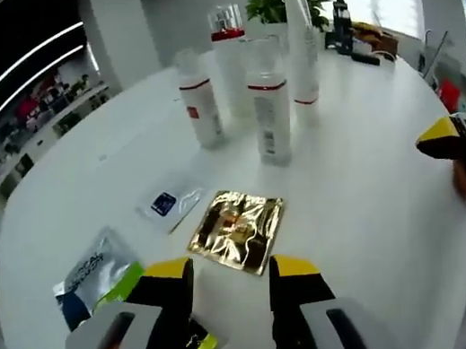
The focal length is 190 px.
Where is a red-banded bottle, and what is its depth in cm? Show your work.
Location: (201, 105)
Edges: (184, 103), (213, 92)
Size in the image = √((213 - 184)² + (103 - 92)²) = 31 px
Actual size ≈ 3.3 cm
Distance = focal length · actual size / size in the image = 190 · 3.3 / 31 = 20.2 cm
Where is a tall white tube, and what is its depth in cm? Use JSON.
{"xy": [301, 35], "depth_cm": 15.3}
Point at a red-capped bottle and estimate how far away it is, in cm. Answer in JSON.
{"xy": [228, 53], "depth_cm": 21.3}
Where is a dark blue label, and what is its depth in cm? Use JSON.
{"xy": [170, 205], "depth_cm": 17.8}
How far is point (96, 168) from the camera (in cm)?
26.7
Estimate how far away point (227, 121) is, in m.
0.273
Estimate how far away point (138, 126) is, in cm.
34.3
